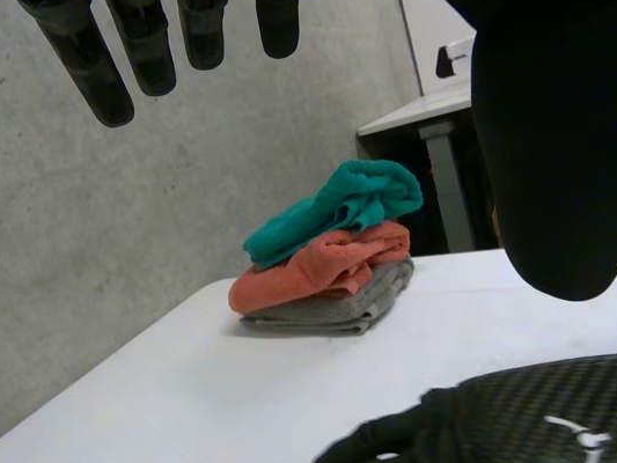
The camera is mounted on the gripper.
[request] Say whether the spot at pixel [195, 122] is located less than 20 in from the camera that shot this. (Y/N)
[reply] N
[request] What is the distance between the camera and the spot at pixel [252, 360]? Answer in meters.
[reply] 0.563 m
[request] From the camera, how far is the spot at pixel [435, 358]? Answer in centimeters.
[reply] 46.1 cm
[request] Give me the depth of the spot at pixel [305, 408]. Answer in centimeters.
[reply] 44.2 cm
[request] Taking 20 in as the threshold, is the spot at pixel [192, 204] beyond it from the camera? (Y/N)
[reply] Y
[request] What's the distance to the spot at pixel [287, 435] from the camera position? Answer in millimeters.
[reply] 411 mm
